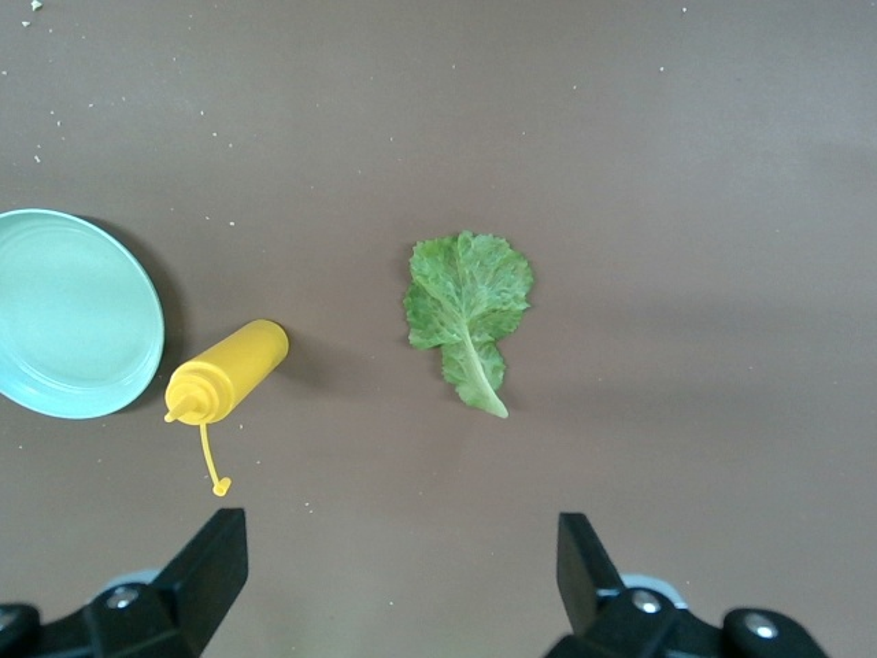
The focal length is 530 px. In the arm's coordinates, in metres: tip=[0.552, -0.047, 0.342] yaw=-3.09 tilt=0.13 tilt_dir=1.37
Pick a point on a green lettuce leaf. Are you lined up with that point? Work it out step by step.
Green lettuce leaf: at (463, 302)
Spot straight below the gripper: (437, 310)
Gap right in the picture: about 0.023 m
Gap up in the picture: about 0.009 m
Picture right, in the arm's axes = (cos(yaw), sin(yaw)) = (cos(-3.09), sin(-3.09)) = (-0.999, -0.052)
Picture up, in the arm's axes = (-sin(yaw), cos(yaw)) = (0.052, -0.999)
Move = gap right * picture right + gap up * picture up = 0.023 * (-0.999, -0.052) + 0.009 * (0.052, -0.999) = (-0.023, -0.010) m
New position = tip + move = (0.552, -0.047) + (-0.023, -0.010) = (0.529, -0.057) m
Length of the move = sqrt((-0.023)^2 + (-0.010)^2) = 0.025 m
Lined up (within 0.02 m)? 0.025 >= 0.02, so no
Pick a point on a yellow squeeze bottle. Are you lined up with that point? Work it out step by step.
Yellow squeeze bottle: at (211, 383)
Spot straight below the gripper: (437, 310)
Gap right in the picture: about -0.152 m
Gap up in the picture: about -0.023 m
Picture right, in the arm's axes = (cos(yaw), sin(yaw)) = (cos(-3.09), sin(-3.09)) = (-0.999, -0.052)
Picture up, in the arm's axes = (-sin(yaw), cos(yaw)) = (0.052, -0.999)
Move = gap right * picture right + gap up * picture up = -0.152 * (-0.999, -0.052) + (-0.023) * (0.052, -0.999) = (0.151, 0.031) m
New position = tip + move = (0.552, -0.047) + (0.151, 0.031) = (0.703, -0.016) m
Length of the move = sqrt(0.151^2 + 0.031^2) = 0.154 m
Lined up (within 0.02 m)? 0.154 >= 0.02, so no
